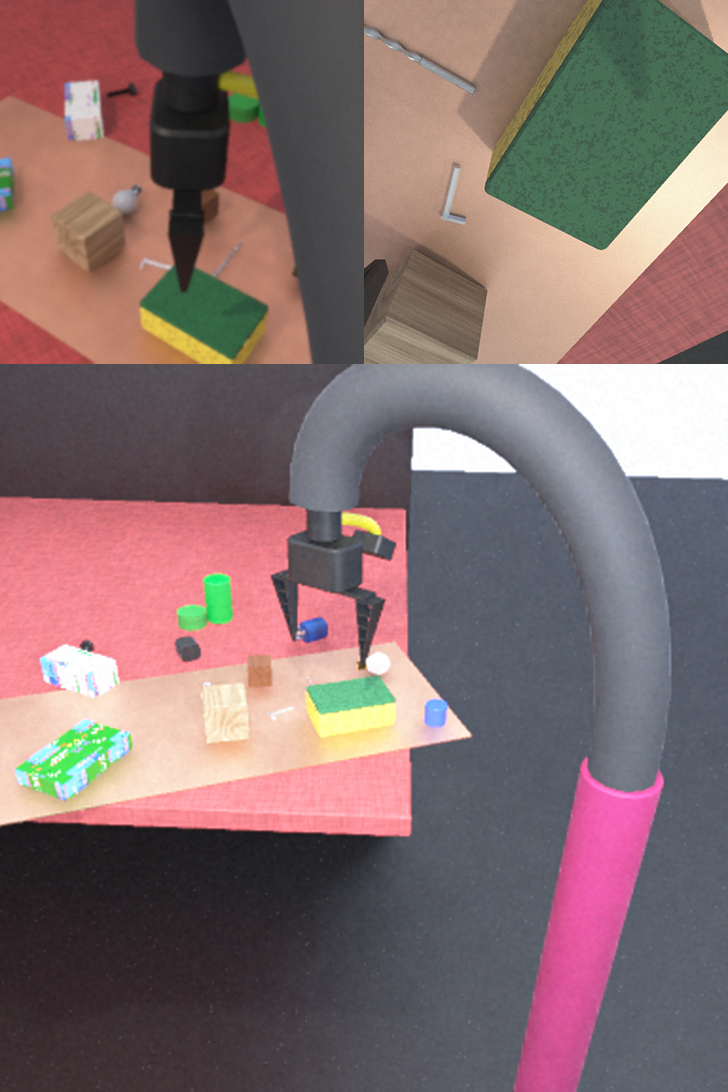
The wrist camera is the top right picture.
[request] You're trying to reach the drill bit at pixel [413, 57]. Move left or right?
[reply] Left, as far as I can tell.
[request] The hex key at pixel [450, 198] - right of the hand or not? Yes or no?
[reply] no
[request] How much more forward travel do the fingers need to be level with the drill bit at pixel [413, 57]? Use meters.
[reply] About 0.087 meters, forward only.
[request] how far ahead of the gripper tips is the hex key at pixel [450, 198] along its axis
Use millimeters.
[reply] Roughly 89 millimeters ahead of the tips.
